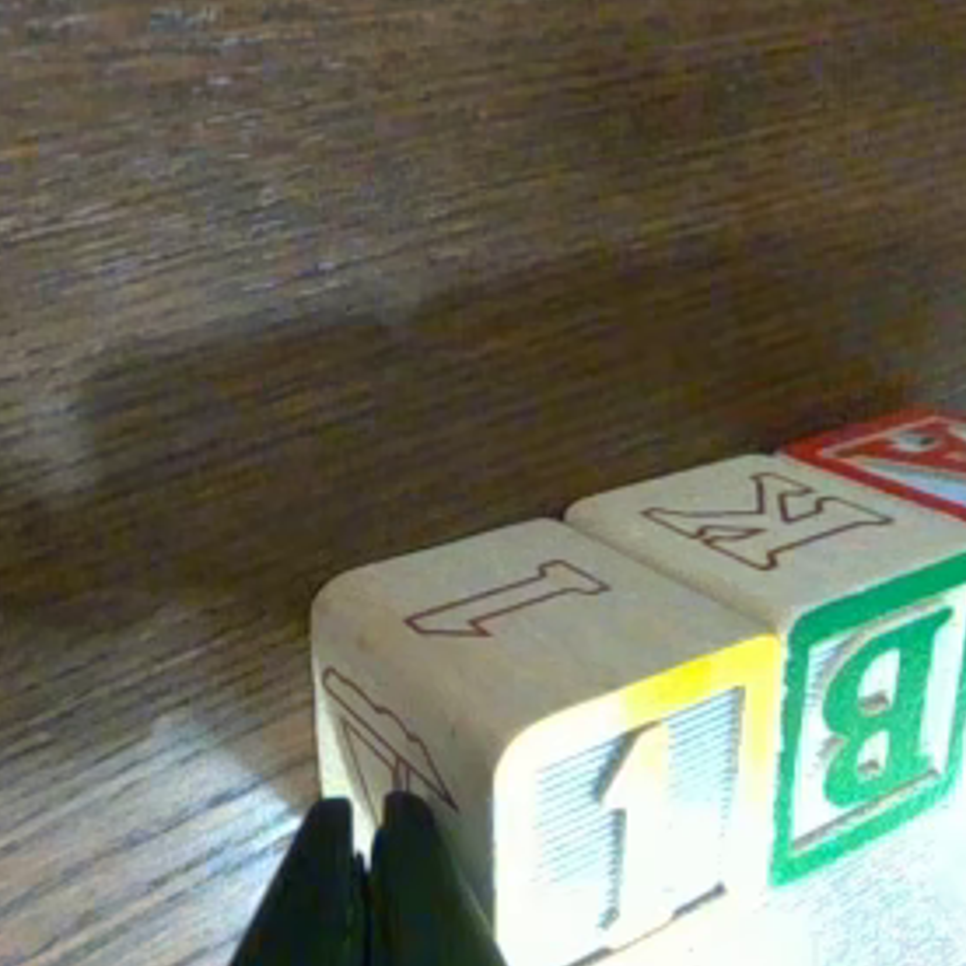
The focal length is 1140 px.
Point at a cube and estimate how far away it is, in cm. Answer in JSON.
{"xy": [540, 691], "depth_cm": 8.9}
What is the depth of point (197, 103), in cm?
9.0
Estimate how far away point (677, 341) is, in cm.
12.3
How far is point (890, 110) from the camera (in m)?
0.130
